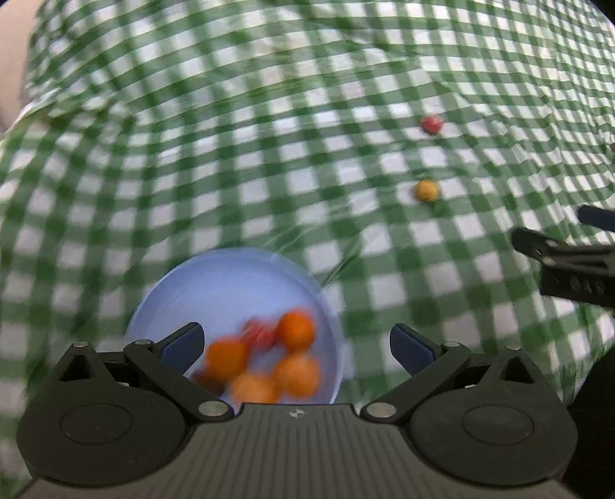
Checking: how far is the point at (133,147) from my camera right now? From where the picture was taken, the point at (133,147) is about 38.8 cm away.
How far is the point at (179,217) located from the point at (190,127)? The vector from the point at (179,217) to the point at (190,127) has a length of 19.1 cm.
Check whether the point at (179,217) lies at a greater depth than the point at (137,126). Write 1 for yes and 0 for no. 0
